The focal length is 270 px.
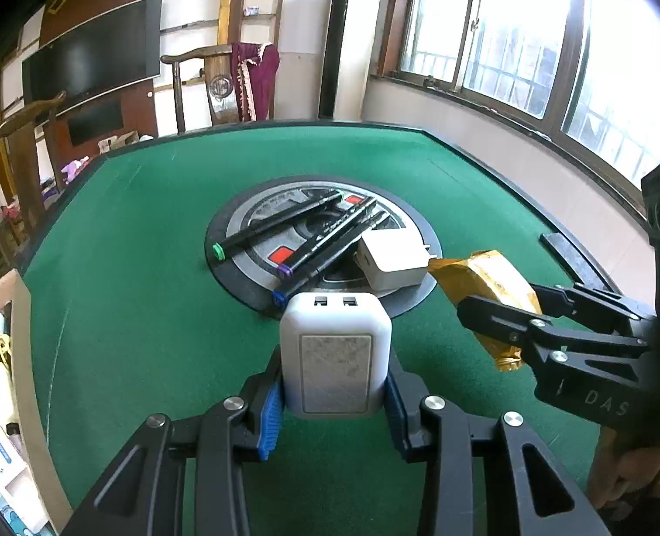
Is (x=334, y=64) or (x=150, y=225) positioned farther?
(x=334, y=64)

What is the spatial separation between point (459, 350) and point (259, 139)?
1.559 feet

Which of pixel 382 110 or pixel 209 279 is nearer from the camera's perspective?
pixel 209 279

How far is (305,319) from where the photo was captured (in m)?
0.084

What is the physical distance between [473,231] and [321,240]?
0.655 feet

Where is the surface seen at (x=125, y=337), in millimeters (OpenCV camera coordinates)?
(-148, 48, 148)

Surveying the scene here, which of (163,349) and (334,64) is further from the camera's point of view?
(334,64)

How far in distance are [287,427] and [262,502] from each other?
1.84 inches

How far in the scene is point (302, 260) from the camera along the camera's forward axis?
0.201m

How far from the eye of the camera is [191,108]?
5.232ft

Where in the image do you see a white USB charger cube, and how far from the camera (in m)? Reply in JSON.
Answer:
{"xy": [333, 353], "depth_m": 0.082}

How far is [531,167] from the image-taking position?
91.1 centimetres

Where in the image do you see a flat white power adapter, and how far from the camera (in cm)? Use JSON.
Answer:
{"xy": [393, 260], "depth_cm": 19.5}

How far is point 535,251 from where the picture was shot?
28.8 cm

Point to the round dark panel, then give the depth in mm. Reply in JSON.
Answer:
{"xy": [243, 285], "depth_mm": 194}

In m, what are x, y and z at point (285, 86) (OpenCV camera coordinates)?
(-0.359, -1.471, 1.785)

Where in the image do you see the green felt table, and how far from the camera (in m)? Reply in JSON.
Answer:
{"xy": [138, 272], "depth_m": 0.194}

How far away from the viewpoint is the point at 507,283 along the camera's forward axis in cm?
12.9

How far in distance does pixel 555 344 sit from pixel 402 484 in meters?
0.105

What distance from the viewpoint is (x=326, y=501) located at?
9.8 centimetres

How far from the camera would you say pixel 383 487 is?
104mm
